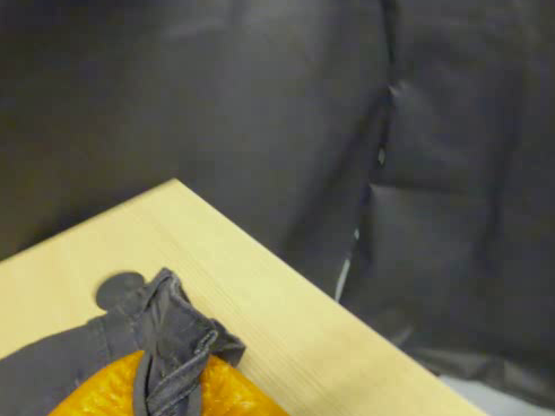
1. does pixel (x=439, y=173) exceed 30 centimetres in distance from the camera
yes
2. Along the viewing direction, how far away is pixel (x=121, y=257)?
33.1 centimetres
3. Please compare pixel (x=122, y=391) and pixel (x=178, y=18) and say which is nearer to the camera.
pixel (x=122, y=391)
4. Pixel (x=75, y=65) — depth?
29.1 centimetres
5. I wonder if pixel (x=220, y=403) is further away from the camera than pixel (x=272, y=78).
no
